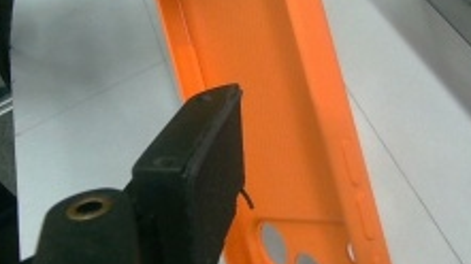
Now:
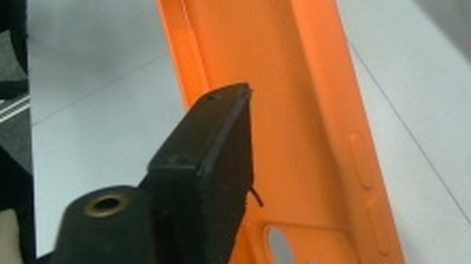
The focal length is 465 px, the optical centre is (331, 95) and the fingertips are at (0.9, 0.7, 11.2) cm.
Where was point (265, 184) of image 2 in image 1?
[257, 185]
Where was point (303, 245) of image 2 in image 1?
[296, 238]
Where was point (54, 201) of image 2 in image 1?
[38, 208]
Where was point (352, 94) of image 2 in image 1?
[343, 104]
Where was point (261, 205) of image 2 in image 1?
[251, 206]
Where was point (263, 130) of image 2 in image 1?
[255, 135]
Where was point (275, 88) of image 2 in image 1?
[271, 98]
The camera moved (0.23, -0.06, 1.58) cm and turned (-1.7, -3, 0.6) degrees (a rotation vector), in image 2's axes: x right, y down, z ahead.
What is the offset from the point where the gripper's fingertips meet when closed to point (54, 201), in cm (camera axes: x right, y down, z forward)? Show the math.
Same point in image 1: (38, 208)
Lens distortion: small
Corrected for the turn = (38, 208) rotated by (1.7, 3, -0.6) degrees = (74, 193)
Shift in x = 74 - 54 = 20 px
Pixels from centre = 74 - 331 = -257 px
Depth = (focal length * move right - pixels from centre * move ahead) / shift = (465 * 0.23 - (-257) * 1.58) / 20 = (106.95 - (-406.06)) / 20 = 513.01 / 20 = 25.7 cm
Right of the camera ~ -15.5 cm
Down from the camera ~ 5.9 cm
From the fingertips = (right, down, depth) - fingertips = (-15.5, 5.9, 25.7) - (0.9, 0.7, 11.2) = (-16.4, 5.2, 14.5) cm
Between the fingers? no
